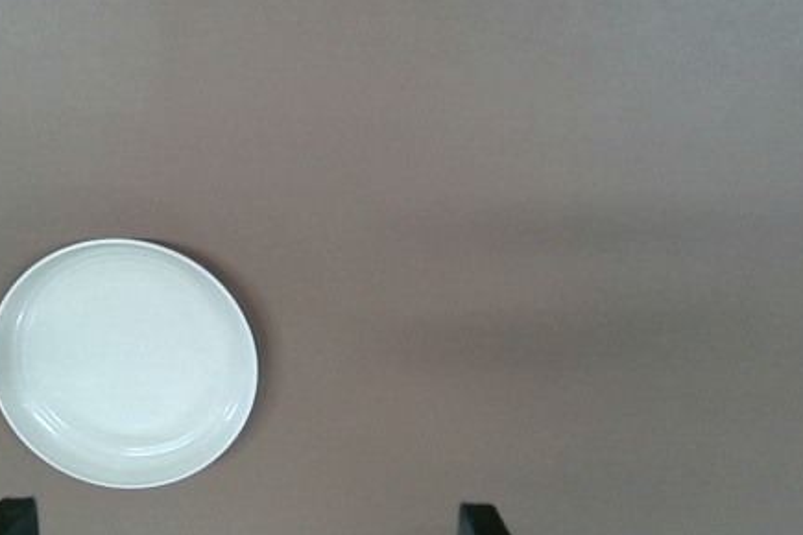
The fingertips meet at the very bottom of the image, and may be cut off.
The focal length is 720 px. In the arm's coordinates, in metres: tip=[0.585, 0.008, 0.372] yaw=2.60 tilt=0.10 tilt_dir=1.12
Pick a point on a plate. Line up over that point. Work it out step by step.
Plate: pixel (122, 353)
Where the gripper would land: (277, 229)
Error right in the image ≈ -0.120 m
Error up in the image ≈ -0.095 m
Image right, in the arm's axes = (cos(yaw), sin(yaw)) = (cos(2.60), sin(2.60)) = (-0.857, 0.516)
Image up, in the arm's axes = (-sin(yaw), cos(yaw)) = (-0.516, -0.857)
Move = error right × image right + error up × image up = -0.120 × (-0.857, 0.516) + (-0.095) × (-0.516, -0.857) = (0.152, 0.019) m
Target = tip + move = (0.585, 0.008) + (0.152, 0.019) = (0.737, 0.027) m
Length of the move = √(0.152² + 0.019²) = 0.153 m
Lined up to begin with (within 0.02 m)? 0.153 ≥ 0.02, so no
